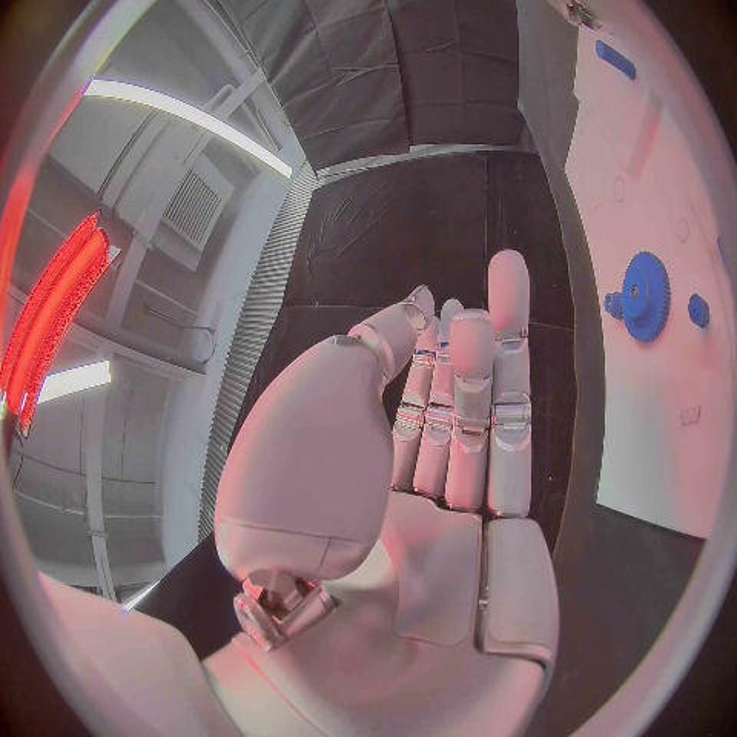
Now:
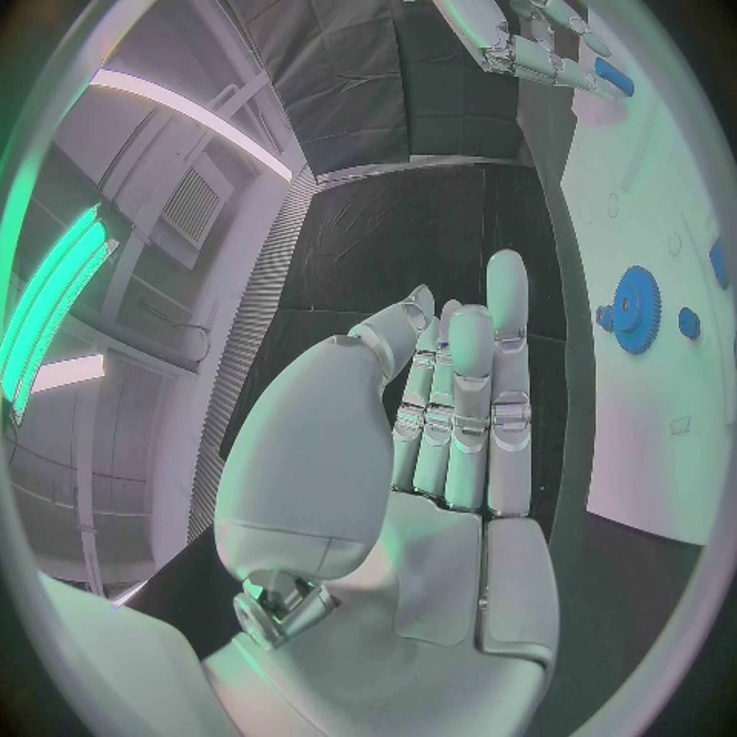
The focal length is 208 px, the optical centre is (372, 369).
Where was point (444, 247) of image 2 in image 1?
[447, 238]
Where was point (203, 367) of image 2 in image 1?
[209, 368]
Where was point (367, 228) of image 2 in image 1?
[369, 221]
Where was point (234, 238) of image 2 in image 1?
[236, 238]
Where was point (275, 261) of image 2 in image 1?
[278, 259]
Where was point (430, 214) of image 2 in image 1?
[432, 204]
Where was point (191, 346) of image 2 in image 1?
[197, 347]
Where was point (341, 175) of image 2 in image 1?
[341, 169]
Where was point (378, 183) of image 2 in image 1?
[379, 175]
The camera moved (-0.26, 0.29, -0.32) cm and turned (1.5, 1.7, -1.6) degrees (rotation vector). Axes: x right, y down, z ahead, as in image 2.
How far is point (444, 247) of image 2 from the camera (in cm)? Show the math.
Same point in image 1: (447, 238)
Lens distortion: too large to triangulate
Depth by eye ~ 80.1 cm
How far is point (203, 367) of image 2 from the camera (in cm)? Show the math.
Same point in image 1: (209, 368)
Lens distortion: too large to triangulate
Depth by eye ~ 123.6 cm
